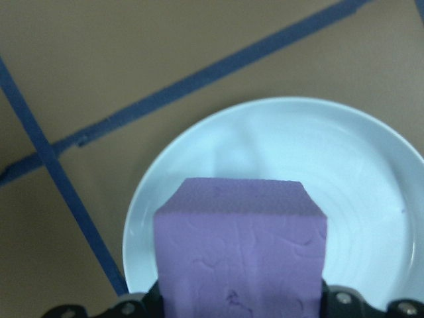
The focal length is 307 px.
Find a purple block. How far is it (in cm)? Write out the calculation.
Location: (242, 245)
Edges: (155, 248), (325, 248)
Size in pixels = 325 - 155 = 170 px
Actual size: about 6.2 cm
Depth = focal length * actual size / size in pixels = 307 * 6.2 / 170 = 11.2 cm
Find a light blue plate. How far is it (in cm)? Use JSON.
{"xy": [371, 199], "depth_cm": 18.9}
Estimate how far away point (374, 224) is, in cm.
19.1
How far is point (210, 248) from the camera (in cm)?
11.4
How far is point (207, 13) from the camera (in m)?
0.18
